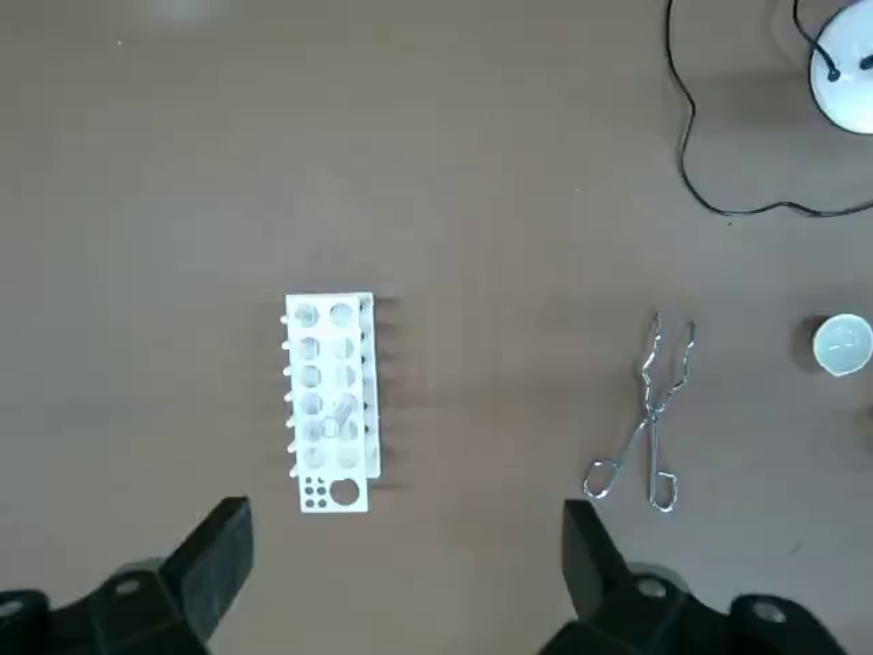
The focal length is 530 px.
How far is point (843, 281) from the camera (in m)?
0.594
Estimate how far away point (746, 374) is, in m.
0.610
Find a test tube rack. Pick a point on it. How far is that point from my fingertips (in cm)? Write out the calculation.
Where the fingertips would meet: pixel (410, 507), depth ≈ 15.6 cm
Test tube rack: pixel (332, 401), depth ≈ 53.0 cm
Forward = object depth - fingertip depth = 53.0 - 15.6 = 37.4 cm
Right of the fingertips ≈ -9.8 cm
Down from the fingertips ≈ 1.6 cm
Distance = √(forward² + right² + down²) = √(37.4² + (-9.8)² + 1.6²) = 38.7 cm
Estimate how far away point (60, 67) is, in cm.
58.9
